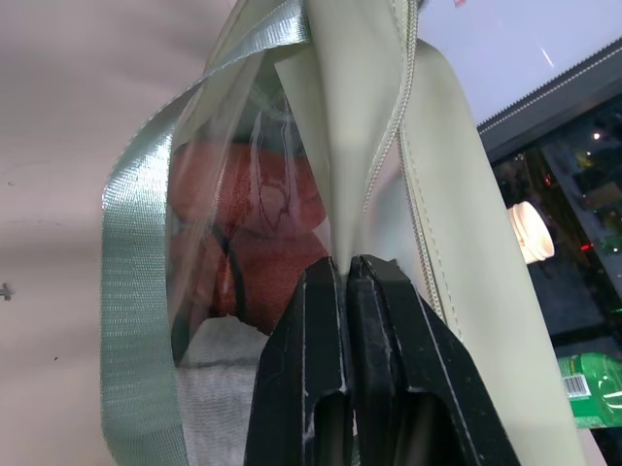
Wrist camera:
Query: How far do you reckon pixel (414, 370) is from pixel (275, 36)?
A. 2.7 cm
B. 5.1 cm
C. 1.4 cm
D. 9.7 cm
Result: D
Query: For pixel (466, 280) and pixel (414, 370), how much farther from the camera is the first?
A. 1.7 cm
B. 4.9 cm
C. 2.9 cm
Result: B
Query: What is the true 3D distance from pixel (466, 280) to pixel (38, 160)?
A. 20.9 cm
B. 10.7 cm
C. 80.0 cm
D. 40.9 cm
Result: A
Query: Determine the distance from pixel (278, 359) to pixel (442, 255).
A. 10.2 cm
B. 4.2 cm
C. 16.0 cm
D. 6.5 cm
Result: D
Query: From the camera's point of view, is pixel (275, 36) or pixel (38, 160) farther away?
A. pixel (275, 36)
B. pixel (38, 160)
Result: B
